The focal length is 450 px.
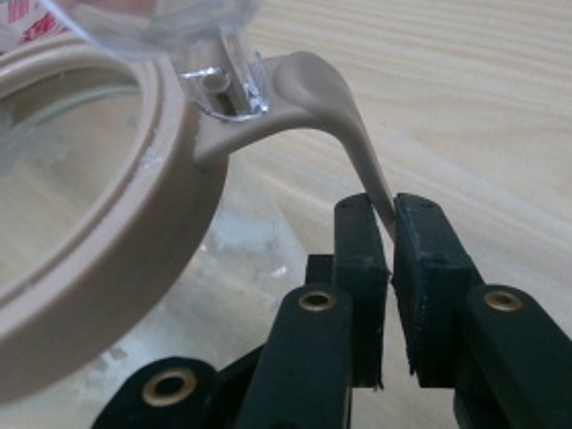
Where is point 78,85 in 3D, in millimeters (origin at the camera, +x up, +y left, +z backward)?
(26, 42, -96)

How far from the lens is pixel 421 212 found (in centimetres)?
8.8

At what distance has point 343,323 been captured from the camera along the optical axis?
64 mm

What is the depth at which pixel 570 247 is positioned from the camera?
130 millimetres

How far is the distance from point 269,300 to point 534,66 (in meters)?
0.143

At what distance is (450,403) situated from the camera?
4.74 inches

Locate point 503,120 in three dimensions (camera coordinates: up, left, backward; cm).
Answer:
(3.7, -8.5, -16.5)

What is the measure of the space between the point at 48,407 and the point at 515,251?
0.168 meters

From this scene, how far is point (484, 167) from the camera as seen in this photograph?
156 millimetres

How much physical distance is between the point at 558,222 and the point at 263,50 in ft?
0.570

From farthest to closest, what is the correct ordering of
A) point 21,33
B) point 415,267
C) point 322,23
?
point 21,33, point 322,23, point 415,267

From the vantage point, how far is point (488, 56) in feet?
0.606

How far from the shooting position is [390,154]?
17.5cm

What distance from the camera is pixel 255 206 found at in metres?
0.184

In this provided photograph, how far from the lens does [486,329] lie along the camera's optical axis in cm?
6.0

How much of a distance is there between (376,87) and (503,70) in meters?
0.055

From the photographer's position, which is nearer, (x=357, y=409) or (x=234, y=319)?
(x=357, y=409)

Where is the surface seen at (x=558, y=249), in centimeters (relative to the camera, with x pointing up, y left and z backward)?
(-1.1, -8.6, -13.1)

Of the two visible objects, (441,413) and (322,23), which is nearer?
(441,413)

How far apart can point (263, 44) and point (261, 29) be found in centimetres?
1.5

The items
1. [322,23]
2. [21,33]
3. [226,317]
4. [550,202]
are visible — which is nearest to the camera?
[550,202]

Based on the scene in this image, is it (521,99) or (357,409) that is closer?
(357,409)

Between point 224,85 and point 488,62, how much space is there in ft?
0.506
